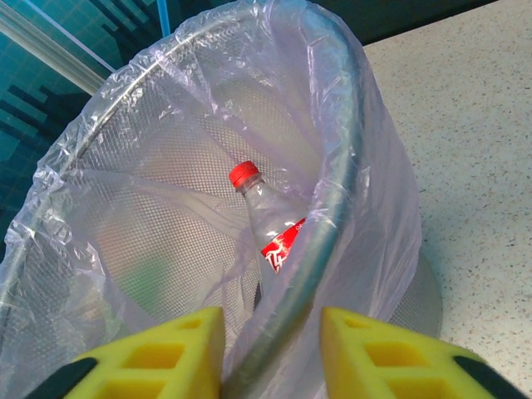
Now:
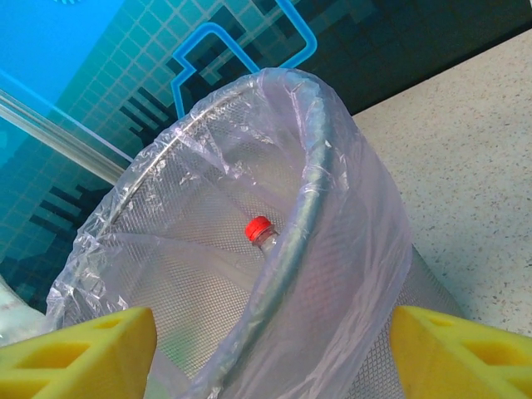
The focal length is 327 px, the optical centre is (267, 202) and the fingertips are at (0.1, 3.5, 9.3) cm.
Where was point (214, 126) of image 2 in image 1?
[203, 55]
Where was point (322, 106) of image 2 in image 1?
[349, 89]
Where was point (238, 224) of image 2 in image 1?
[221, 167]
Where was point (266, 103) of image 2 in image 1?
[271, 41]
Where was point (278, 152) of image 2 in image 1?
[277, 96]
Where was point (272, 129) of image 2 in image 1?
[274, 72]
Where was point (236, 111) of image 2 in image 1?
[233, 41]
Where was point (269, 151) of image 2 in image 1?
[267, 93]
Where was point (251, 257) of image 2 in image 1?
[232, 201]
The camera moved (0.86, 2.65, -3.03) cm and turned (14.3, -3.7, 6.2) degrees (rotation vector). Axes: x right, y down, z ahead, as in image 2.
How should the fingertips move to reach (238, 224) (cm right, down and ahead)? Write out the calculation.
In image 1: (221, 167)
Lens distortion: small
With the camera's turn undone = (221, 167) rotated by (-14.3, 3.7, -6.2) degrees = (243, 253)
Parallax in y = 253 - 224 = 29 px
Pixels from centre = 253 - 202 = 51 px
Depth = (focal length * move down - pixels from centre * move ahead) / parallax = (327 * 2.65 - 51 * (-3.03)) / 29 = (866.55 - (-154.53)) / 29 = 1021.08 / 29 = 35.2 cm
Right of the camera = (x - centre x) * depth / focal length = (238 - 267) * 35.2 / 327 = -3.1 cm
Down from the camera = (y - centre y) * depth / focal length = (224 - 202) * 35.2 / 327 = 2.4 cm
From the fingertips = (right, down, depth) - fingertips = (-3.1, 2.4, 35.2) - (0.1, 3.5, 9.3) = (-3.2, -1.1, 25.9) cm
Is that point where the fingertips would close? no
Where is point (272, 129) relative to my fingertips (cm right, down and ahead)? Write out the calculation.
In image 1: (274, 72)
Lens distortion: small
With the camera's turn undone = (274, 72) rotated by (-14.3, 3.7, -6.2) degrees = (285, 158)
Parallax in y = 158 - 129 = 29 px
Pixels from centre = 158 - 202 = -44 px
Depth = (focal length * move down - pixels from centre * move ahead) / parallax = (327 * 2.65 - (-44) * (-3.03)) / 29 = (866.55 - 133.32) / 29 = 733.23 / 29 = 25.3 cm
Right of the camera = (x - centre x) * depth / focal length = (272 - 267) * 25.3 / 327 = 0.4 cm
Down from the camera = (y - centre y) * depth / focal length = (129 - 202) * 25.3 / 327 = -5.6 cm
From the fingertips = (right, down, depth) - fingertips = (0.4, -5.6, 25.3) - (0.1, 3.5, 9.3) = (0.3, -9.1, 16.0) cm
Is that point where the fingertips would close? no
